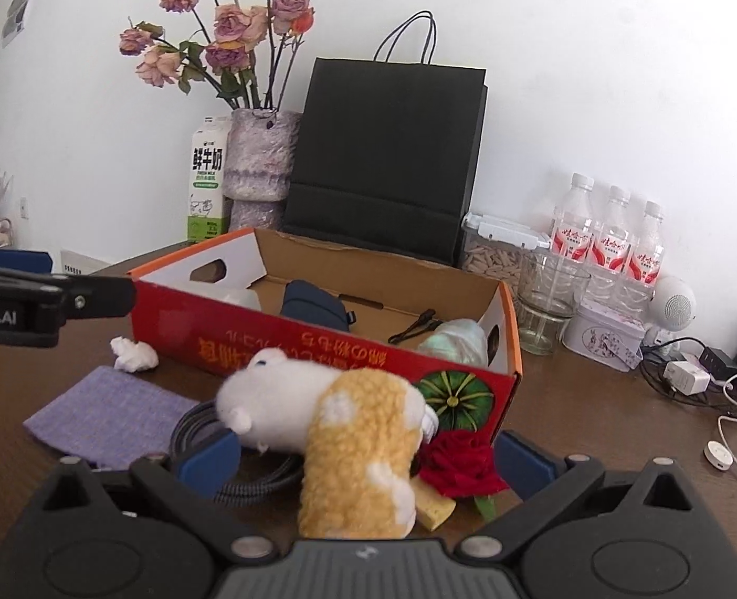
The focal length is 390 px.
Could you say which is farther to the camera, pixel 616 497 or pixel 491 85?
pixel 491 85

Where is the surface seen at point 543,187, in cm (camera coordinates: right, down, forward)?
(26.4, -17.6, 53.8)

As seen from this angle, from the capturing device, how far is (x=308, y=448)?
0.19 metres

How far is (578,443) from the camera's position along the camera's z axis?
11.18 inches

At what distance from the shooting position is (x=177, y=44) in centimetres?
67.1

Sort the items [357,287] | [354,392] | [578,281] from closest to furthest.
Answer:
[354,392], [578,281], [357,287]

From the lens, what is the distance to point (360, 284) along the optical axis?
48.7cm

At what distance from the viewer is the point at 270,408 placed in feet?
0.65

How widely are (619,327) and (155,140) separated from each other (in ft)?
3.19

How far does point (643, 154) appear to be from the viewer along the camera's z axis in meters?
0.46

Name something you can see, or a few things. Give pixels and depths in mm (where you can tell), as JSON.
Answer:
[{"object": "coiled black cable", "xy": [241, 480]}, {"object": "yellow sponge", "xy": [438, 510], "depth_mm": 196}, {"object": "white-and-yellow plush toy", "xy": [345, 433], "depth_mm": 180}, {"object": "crumpled tissue", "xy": [134, 355], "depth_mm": 274}, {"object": "glass", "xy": [550, 303]}, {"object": "red cardboard box", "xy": [314, 344], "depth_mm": 262}]

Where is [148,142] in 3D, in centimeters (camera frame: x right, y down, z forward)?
(-51.9, -38.8, 77.3)

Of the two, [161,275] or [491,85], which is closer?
[161,275]

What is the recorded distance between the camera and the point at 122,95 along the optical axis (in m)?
0.76

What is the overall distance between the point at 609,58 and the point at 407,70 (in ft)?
1.07

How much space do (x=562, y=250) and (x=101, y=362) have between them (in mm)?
563

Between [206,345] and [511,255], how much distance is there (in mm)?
376

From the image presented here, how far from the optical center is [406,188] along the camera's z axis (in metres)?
0.50
